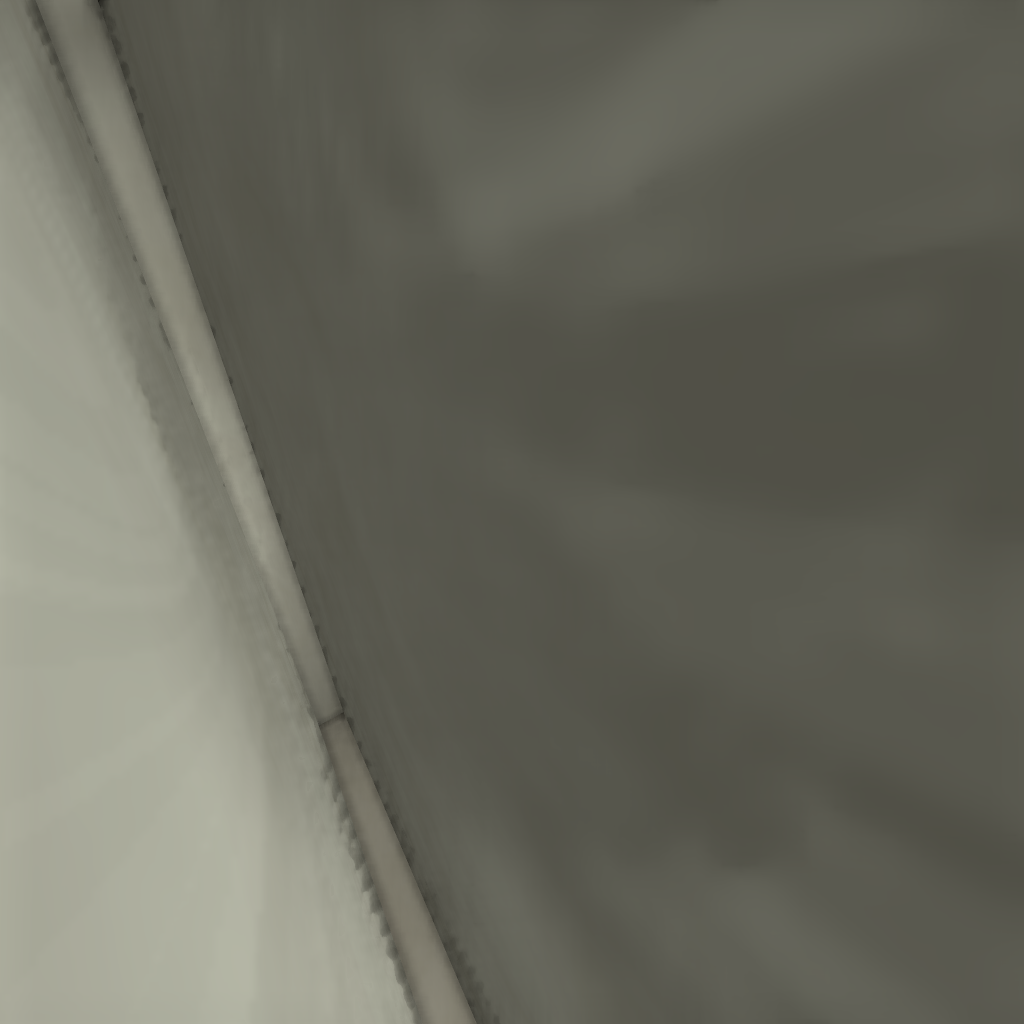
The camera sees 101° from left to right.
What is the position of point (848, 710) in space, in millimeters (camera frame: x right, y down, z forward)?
(80, 47, 99)

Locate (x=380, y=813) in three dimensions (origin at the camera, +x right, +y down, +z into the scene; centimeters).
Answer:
(-65.4, 149.9, 206.7)

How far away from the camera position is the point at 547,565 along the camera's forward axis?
18.7cm

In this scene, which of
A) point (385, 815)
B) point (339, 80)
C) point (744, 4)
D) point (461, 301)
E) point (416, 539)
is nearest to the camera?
point (744, 4)

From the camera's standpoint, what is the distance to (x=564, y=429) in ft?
0.492

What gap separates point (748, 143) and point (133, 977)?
0.212m

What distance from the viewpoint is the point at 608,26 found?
0.315 feet

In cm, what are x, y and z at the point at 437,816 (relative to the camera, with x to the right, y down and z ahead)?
(-12.5, 51.0, 69.6)

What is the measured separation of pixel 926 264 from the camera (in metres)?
0.067

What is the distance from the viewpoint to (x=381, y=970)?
25.61 inches

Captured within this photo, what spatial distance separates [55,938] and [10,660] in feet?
0.170

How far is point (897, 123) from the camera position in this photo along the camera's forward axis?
6.5 cm

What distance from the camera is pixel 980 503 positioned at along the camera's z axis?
7.1 centimetres

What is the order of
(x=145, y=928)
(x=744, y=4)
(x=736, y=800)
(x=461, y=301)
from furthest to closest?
(x=461, y=301) > (x=736, y=800) > (x=145, y=928) > (x=744, y=4)

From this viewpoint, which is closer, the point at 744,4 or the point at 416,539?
the point at 744,4

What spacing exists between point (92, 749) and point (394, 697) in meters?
0.634

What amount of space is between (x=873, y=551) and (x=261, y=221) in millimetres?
566

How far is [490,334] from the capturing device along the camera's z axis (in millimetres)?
169

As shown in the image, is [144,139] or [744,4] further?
[144,139]

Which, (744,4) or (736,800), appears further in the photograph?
(736,800)

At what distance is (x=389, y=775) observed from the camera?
1.237 meters

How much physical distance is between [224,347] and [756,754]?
174.1cm

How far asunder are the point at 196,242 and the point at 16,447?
1.330 meters
